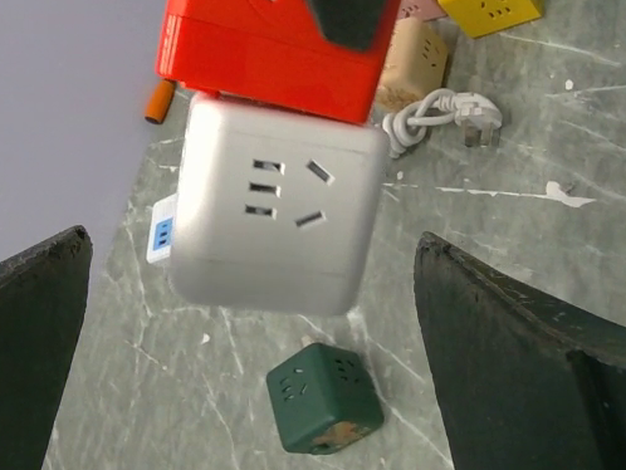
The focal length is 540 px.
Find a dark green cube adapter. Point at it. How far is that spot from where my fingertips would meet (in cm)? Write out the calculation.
Where the fingertips would meet: at (251, 241), depth ≈ 14.9 cm
Dark green cube adapter: at (321, 388), depth ≈ 36.5 cm
Ahead = object depth − fingertip depth = 36.5 − 14.9 = 21.6 cm
Right of the fingertips ≈ 3.8 cm
Down from the fingertips ≈ 12.5 cm
Total distance = √(ahead² + right² + down²) = √(21.6² + 3.8² + 12.5²) = 25.2 cm
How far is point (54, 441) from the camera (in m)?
0.68
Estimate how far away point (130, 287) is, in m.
0.69
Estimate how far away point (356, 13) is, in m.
0.14
